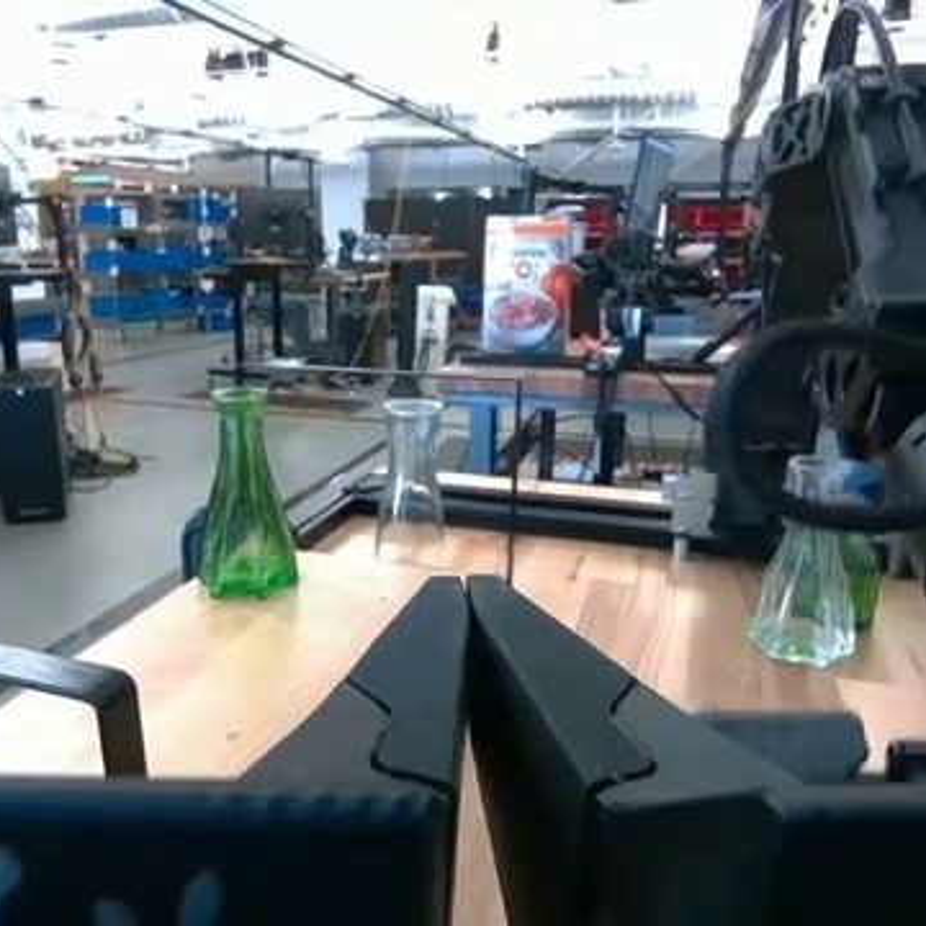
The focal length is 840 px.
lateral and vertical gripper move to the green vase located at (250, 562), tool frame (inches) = 4.1 to the left, then 7.1 down
